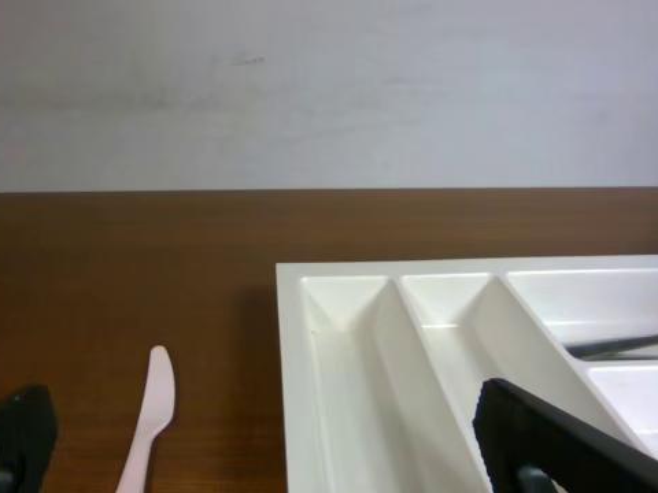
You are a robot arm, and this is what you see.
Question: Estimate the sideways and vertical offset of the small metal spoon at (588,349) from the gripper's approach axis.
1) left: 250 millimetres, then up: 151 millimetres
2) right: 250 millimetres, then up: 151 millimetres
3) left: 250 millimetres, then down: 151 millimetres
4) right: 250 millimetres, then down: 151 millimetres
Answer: 4) right: 250 millimetres, then down: 151 millimetres

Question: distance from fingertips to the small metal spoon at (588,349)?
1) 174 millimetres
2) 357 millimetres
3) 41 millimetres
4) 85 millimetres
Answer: 2) 357 millimetres

